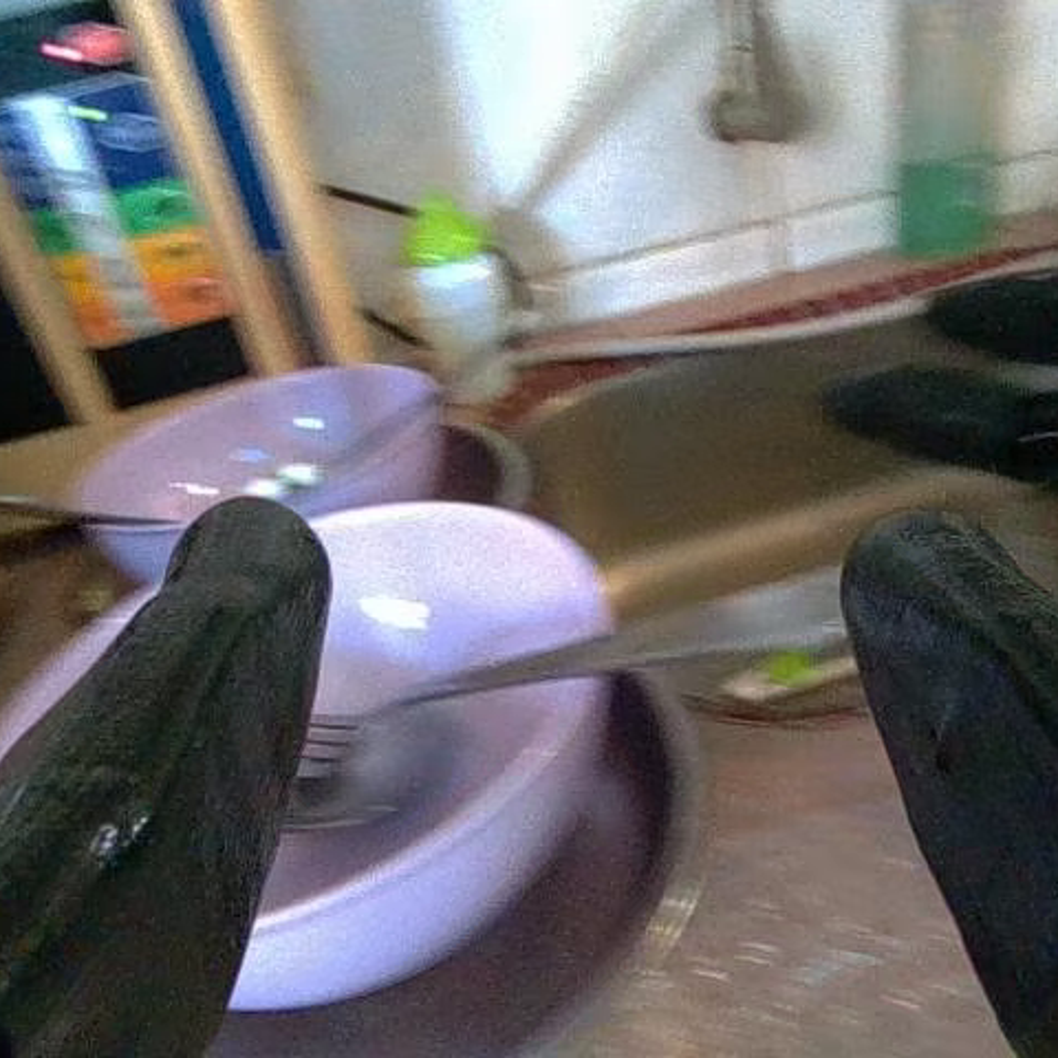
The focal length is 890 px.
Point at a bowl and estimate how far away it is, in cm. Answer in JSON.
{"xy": [241, 441], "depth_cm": 39.8}
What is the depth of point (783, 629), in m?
0.160
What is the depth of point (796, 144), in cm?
58.7
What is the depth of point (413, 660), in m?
0.256
